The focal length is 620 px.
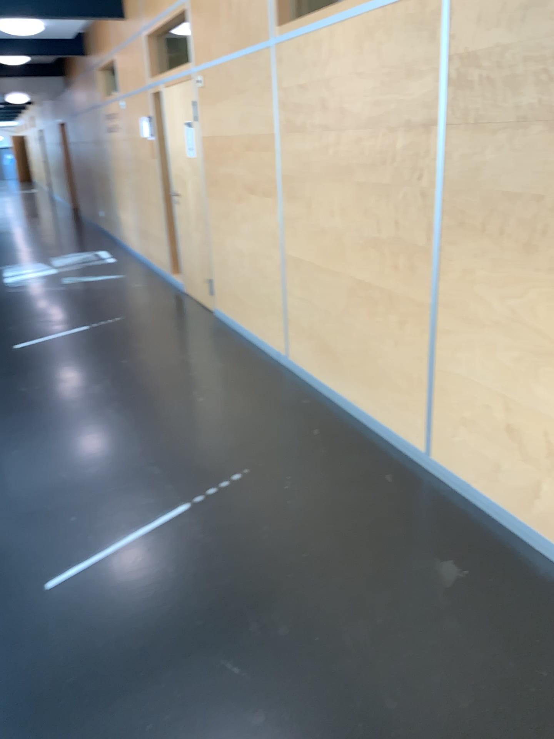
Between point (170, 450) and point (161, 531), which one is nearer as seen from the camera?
point (161, 531)

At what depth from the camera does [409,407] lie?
296 centimetres

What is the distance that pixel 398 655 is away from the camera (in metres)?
1.94

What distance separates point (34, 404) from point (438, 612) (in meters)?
2.81

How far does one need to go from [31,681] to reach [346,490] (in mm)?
1477

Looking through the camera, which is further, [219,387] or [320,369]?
[219,387]

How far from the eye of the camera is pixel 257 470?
120 inches

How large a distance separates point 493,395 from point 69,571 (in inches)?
69.8

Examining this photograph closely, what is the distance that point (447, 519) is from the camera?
2592 mm

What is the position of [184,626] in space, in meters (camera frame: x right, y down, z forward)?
(-0.31, 0.89, 2.09)

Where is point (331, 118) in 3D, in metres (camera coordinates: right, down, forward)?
(0.28, -1.23, 3.13)

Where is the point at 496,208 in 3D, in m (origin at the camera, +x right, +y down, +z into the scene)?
(0.79, -0.55, 2.22)

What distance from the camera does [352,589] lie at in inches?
87.7

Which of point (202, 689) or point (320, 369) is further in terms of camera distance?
point (320, 369)

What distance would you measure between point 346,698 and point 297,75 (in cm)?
299

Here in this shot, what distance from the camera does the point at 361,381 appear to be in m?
3.36

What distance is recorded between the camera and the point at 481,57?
215cm

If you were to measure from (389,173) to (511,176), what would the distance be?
73 centimetres

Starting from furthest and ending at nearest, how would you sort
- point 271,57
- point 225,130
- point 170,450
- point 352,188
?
1. point 225,130
2. point 271,57
3. point 170,450
4. point 352,188

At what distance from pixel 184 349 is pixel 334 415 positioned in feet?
5.30

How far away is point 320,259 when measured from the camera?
11.5 ft

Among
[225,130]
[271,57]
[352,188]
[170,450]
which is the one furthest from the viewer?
[225,130]

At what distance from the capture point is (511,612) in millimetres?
2084
